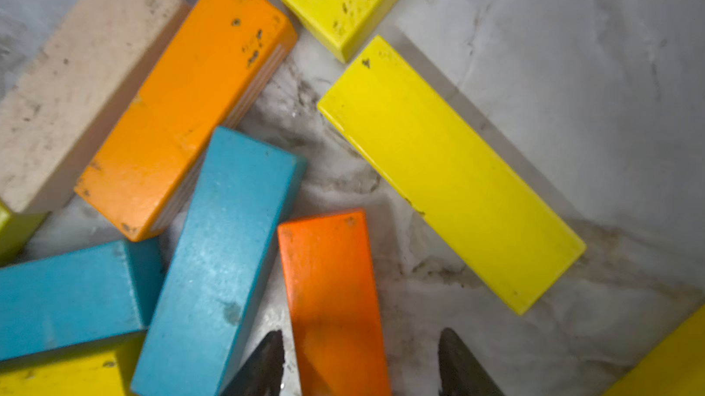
lateral and vertical TCP move to the teal block located at x=220, y=265 (centimetres): 4.6 left, then 2.3 up
the deep-orange block located at x=335, y=305 lateral offset from jaws (centimetres): 0.9 left
the pale wood block located at x=71, y=80 left/right from fingers (centimetres): 9.8 left
the long yellow block located at x=446, y=174 side relative to gripper (left/right): right
gripper move toward the lighter orange block located at x=185, y=102 (centimetres): 5.8 left, then 6.6 up, then 3.3 forward
up-down alignment to the pale wood block located at x=71, y=80, tool frame (centimetres): 7.2 up
the deep-orange block located at x=335, y=305 above/below tool axis (wrist cam) (centimetres): 1.4 up
